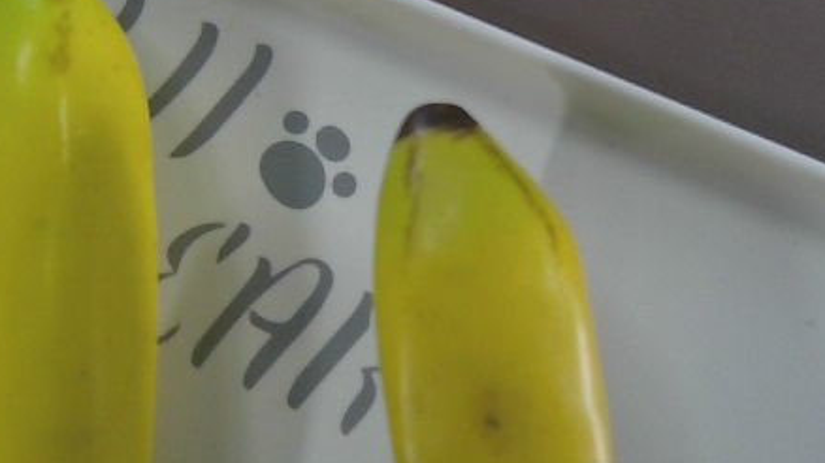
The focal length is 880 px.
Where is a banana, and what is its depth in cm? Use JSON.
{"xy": [498, 409], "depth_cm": 13.2}
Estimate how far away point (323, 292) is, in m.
0.175
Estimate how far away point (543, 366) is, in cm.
13.5
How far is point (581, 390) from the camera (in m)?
0.138
